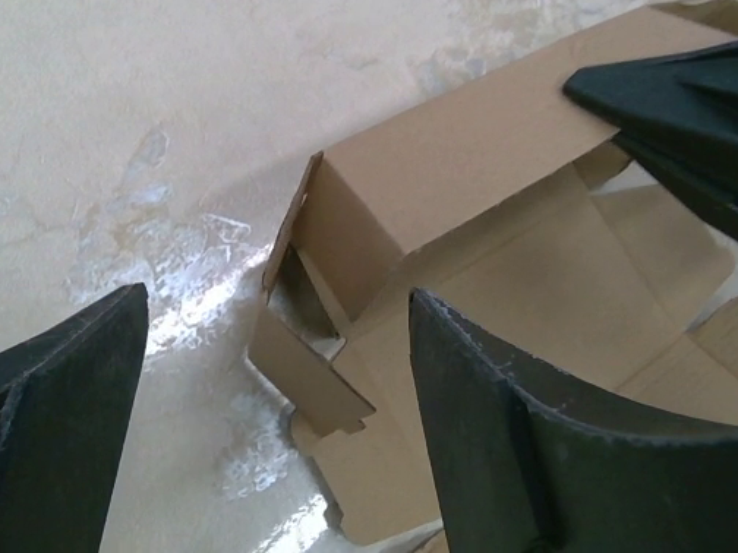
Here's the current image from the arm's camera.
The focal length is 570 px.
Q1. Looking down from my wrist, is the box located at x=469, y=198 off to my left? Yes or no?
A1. no

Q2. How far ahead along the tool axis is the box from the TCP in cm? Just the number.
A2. 4.6

